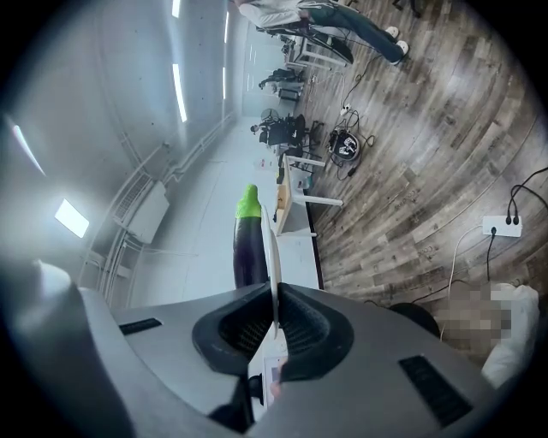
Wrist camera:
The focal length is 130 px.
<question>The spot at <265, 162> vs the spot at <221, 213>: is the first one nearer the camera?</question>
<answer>no</answer>
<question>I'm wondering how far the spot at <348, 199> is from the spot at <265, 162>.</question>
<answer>2.50m</answer>
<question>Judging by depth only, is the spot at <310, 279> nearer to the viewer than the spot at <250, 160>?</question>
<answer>yes</answer>
